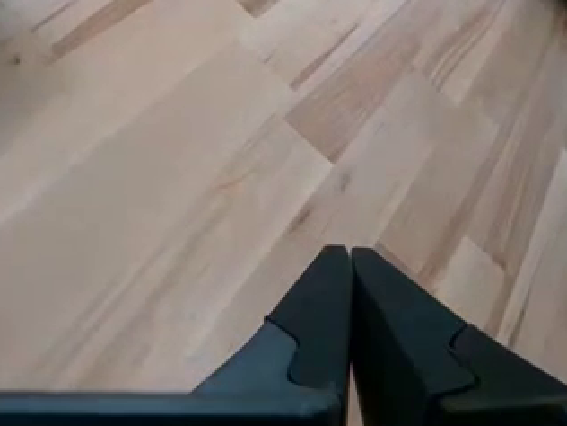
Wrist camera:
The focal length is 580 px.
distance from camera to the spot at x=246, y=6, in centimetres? 34.3 centimetres
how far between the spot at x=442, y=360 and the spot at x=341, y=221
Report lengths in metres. 0.246 metres
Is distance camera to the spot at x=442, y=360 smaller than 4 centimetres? no
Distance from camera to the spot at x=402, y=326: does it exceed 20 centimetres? no
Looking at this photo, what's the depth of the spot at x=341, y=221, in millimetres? 311 millimetres
